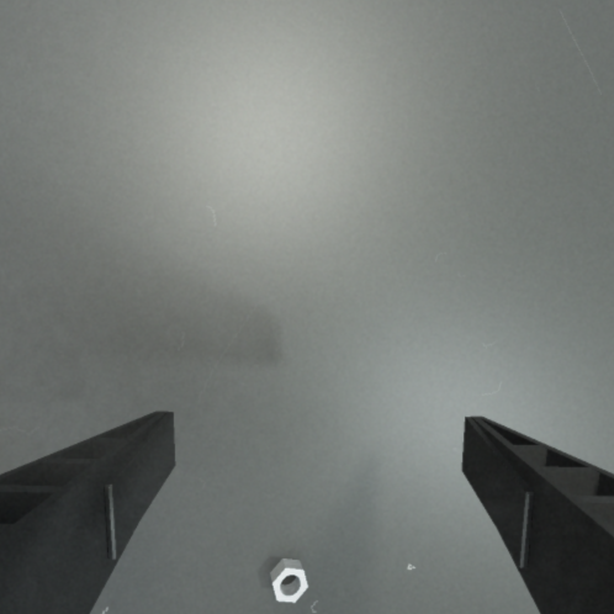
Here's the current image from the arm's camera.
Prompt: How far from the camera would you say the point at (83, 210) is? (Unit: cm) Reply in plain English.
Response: The camera sees the point at (83, 210) at a depth of 15.5 centimeters.

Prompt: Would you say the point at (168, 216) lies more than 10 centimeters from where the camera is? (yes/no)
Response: yes

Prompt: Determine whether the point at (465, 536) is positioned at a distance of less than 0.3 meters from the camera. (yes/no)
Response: yes

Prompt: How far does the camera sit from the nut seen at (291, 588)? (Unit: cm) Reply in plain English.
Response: The distance from the camera to the nut seen at (291, 588) is 17.7 centimeters.

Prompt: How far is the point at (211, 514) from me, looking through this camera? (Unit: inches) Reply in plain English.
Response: Along the camera's viewing axis, the point at (211, 514) is 6.7 inches out.

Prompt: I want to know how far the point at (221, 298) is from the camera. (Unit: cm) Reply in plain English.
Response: In this image, the depth of the point at (221, 298) is roughly 16.8 centimeters.

